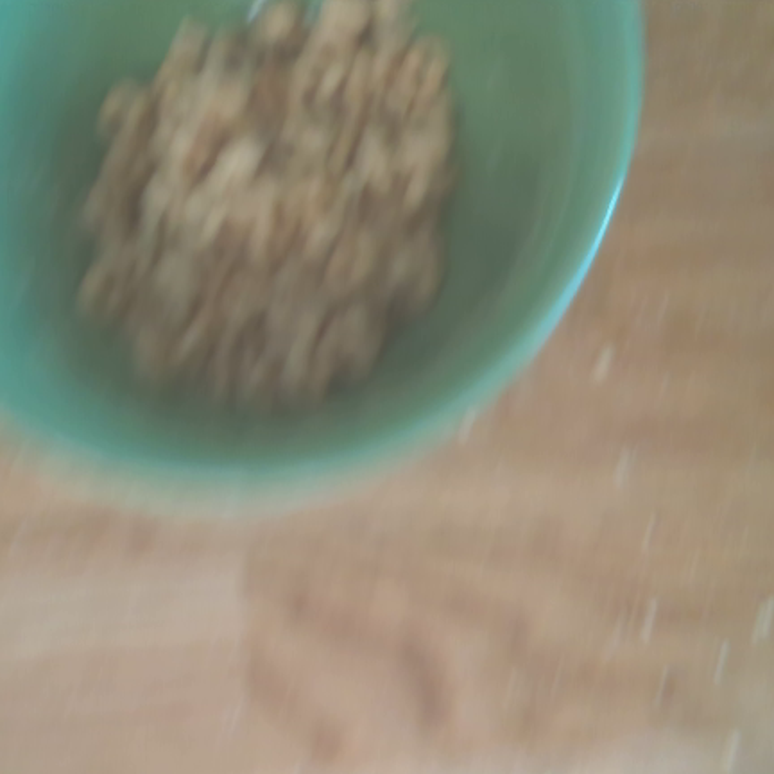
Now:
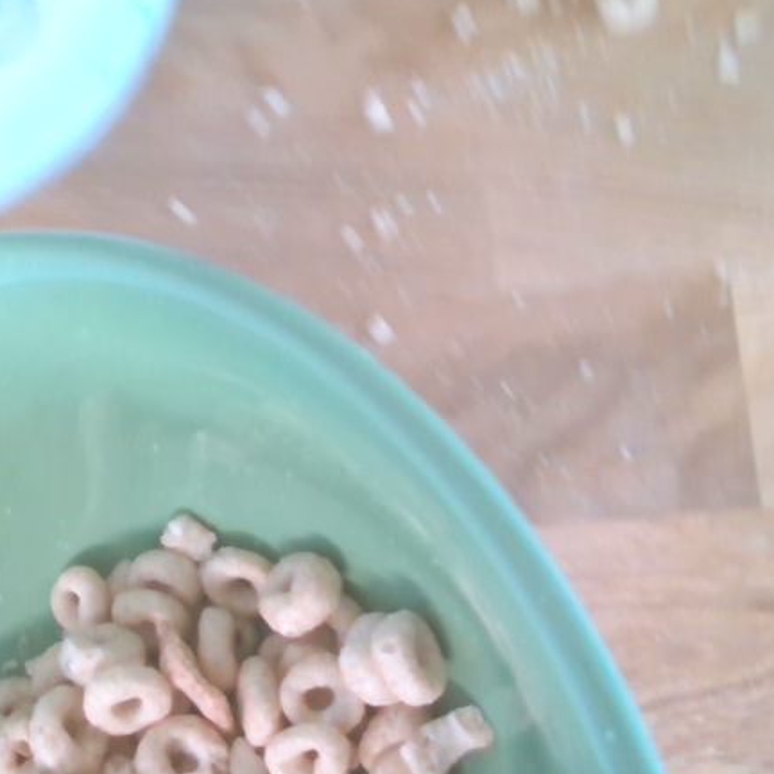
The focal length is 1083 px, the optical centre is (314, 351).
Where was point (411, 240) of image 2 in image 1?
out of view
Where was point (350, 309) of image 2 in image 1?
out of view
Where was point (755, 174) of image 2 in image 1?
out of view
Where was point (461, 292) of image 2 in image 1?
out of view
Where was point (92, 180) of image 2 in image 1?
out of view
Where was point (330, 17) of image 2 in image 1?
out of view
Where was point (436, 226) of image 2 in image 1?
out of view
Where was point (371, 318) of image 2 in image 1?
out of view
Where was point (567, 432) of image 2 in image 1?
out of view
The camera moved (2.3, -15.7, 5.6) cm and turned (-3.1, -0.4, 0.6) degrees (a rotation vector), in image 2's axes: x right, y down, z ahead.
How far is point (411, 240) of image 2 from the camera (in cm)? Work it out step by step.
Same point in image 1: out of view, so can't triangulate
Estimated depth ≈ 22.8 cm
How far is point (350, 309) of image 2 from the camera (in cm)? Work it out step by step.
Same point in image 1: out of view, so can't triangulate
Estimated depth ≈ 22.7 cm
